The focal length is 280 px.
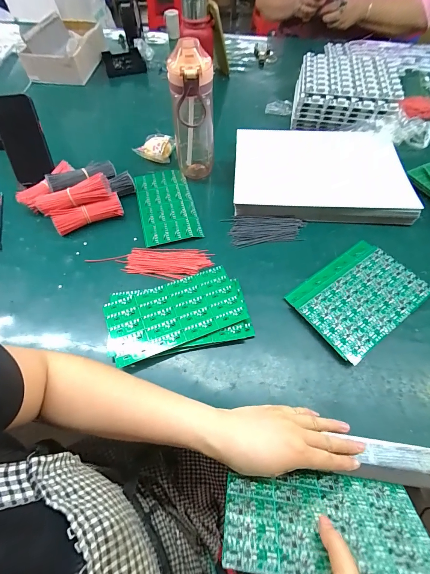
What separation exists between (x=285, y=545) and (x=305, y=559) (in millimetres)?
18

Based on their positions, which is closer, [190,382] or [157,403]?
[157,403]

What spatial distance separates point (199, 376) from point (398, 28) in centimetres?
126.1

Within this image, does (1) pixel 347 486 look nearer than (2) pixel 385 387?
Yes

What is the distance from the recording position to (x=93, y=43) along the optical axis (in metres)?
0.79

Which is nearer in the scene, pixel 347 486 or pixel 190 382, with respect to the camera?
pixel 347 486

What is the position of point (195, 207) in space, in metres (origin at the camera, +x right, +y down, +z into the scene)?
(-0.038, -0.156, 0.551)

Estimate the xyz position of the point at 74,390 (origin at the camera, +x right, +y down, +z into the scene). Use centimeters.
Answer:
(-14.2, 10.5, 28.7)

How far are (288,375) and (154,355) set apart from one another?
0.19 metres

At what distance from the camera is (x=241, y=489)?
294mm

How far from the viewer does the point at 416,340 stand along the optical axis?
0.40 m

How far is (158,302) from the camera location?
421mm

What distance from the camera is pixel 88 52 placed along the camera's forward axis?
0.79m

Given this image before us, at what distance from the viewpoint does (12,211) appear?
537 millimetres

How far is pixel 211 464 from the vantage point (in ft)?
1.40

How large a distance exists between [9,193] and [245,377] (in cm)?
56.6

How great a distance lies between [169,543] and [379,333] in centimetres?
39.7

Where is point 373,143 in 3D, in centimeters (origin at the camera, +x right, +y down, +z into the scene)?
(33.9, -30.7, 60.5)

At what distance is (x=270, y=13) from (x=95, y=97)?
81.7cm

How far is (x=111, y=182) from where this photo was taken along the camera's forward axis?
1.782 feet

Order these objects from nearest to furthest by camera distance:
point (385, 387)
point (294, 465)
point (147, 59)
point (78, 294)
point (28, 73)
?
point (294, 465) < point (385, 387) < point (78, 294) < point (28, 73) < point (147, 59)

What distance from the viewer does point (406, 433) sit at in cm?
33.9

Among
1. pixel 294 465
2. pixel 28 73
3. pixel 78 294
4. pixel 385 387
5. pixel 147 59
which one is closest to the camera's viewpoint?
pixel 294 465
